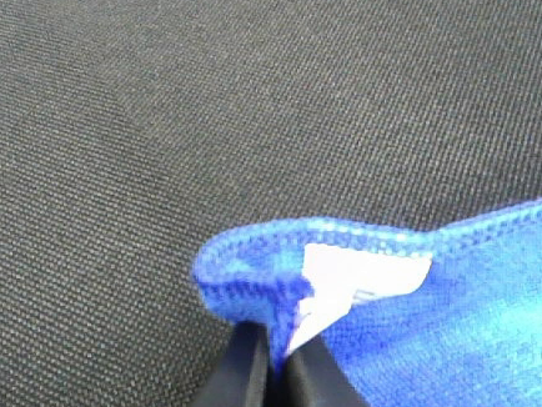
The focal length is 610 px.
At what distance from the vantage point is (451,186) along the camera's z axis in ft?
0.631

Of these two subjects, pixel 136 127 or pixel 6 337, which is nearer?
pixel 6 337

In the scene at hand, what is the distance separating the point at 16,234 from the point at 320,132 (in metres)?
0.106

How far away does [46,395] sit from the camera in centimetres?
17.4

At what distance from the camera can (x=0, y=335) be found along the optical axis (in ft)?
0.605

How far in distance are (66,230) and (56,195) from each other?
0.050 ft

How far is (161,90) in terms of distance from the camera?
0.231 meters

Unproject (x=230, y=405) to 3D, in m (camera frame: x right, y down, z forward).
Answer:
(-0.006, 0.028, 0.086)

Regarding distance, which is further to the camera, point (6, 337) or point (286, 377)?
point (6, 337)

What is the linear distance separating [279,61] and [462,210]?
0.090 metres

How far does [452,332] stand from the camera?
0.162m

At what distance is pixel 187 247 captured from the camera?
19.3cm

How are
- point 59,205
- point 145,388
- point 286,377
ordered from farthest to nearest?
point 59,205 > point 145,388 > point 286,377

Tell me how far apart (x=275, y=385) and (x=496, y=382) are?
0.075 m

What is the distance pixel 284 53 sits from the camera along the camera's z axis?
23.4 centimetres

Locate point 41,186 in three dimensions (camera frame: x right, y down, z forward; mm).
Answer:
(-79, -6, 213)

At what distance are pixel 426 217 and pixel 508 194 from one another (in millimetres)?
26

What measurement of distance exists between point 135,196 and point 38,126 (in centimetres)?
5.3

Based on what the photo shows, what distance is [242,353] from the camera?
101mm

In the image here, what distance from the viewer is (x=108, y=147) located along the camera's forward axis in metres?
0.219

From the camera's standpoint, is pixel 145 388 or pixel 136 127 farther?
pixel 136 127

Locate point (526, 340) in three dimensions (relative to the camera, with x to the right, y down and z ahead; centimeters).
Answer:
(6.6, 3.5, 15.9)

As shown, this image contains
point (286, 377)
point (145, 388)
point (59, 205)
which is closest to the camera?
point (286, 377)
